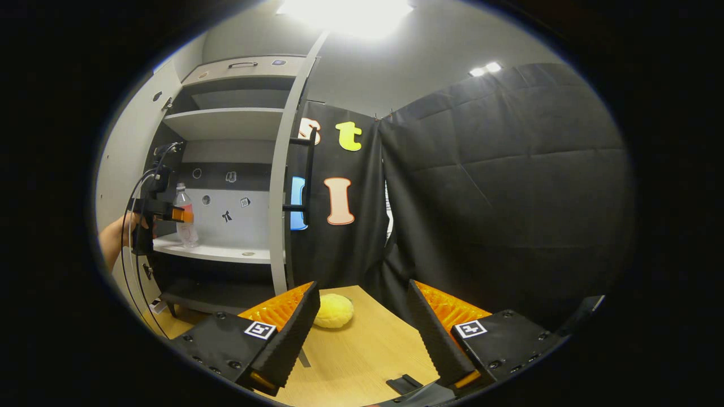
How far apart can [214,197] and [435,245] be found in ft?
3.385

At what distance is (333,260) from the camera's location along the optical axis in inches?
38.10

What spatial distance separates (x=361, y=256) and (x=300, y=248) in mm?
364

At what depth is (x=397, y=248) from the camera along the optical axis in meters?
1.049

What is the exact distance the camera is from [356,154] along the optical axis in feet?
3.715

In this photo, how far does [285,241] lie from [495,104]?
1022 millimetres

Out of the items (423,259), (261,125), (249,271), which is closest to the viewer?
(261,125)

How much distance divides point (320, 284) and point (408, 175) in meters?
0.856

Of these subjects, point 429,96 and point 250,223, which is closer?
point 250,223

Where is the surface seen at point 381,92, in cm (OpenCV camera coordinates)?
(17.9, -120.6, 134.8)

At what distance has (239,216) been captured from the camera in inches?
24.40

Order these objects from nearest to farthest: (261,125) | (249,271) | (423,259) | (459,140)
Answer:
(261,125), (249,271), (459,140), (423,259)

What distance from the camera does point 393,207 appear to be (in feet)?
3.512

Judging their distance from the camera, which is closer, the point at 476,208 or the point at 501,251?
the point at 501,251

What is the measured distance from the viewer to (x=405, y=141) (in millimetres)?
1007

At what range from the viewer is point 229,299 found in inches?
15.19

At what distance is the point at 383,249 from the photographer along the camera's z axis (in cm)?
110.4

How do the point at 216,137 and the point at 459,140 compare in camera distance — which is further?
the point at 459,140

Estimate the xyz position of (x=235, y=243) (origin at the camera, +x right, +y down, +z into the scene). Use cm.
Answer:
(-52.4, 17.0, 60.1)

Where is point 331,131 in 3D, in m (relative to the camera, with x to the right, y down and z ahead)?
(-0.199, -0.564, 1.075)

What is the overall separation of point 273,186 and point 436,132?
0.916 metres

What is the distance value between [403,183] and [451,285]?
67.7 centimetres

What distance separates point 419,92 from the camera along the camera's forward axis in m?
1.407
